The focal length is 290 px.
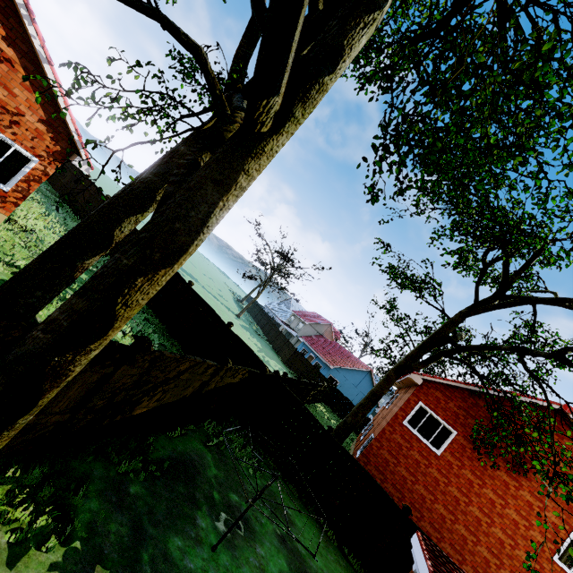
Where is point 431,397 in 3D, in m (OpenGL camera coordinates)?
(7.36, -5.67, -14.59)

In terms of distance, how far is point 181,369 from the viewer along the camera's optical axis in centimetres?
640

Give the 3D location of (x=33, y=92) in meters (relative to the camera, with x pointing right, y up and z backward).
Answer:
(-7.24, 5.55, -8.20)

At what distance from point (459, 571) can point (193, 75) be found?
11785mm

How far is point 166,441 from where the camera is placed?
7457 millimetres

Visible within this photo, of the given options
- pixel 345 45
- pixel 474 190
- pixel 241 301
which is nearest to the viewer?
pixel 345 45

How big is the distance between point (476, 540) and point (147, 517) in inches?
571

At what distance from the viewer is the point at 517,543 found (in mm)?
12008

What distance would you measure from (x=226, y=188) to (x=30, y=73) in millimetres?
10201

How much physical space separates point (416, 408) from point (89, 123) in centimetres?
1655

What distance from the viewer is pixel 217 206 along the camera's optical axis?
2.18 m

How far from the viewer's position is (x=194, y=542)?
5.64 m

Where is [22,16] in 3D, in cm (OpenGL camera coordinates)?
(-653, 668, -709)

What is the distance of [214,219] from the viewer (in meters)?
2.21

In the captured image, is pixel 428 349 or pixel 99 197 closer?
pixel 428 349

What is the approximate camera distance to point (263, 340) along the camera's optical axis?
39.9 meters

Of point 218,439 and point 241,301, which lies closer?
point 218,439

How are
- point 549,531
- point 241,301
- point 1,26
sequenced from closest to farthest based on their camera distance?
1. point 1,26
2. point 549,531
3. point 241,301

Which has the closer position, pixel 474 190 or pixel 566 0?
pixel 566 0

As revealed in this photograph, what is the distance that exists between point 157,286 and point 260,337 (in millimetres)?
38795

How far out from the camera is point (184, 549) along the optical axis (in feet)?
17.6

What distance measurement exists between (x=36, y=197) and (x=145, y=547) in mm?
18055

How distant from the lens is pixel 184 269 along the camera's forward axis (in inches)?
1567
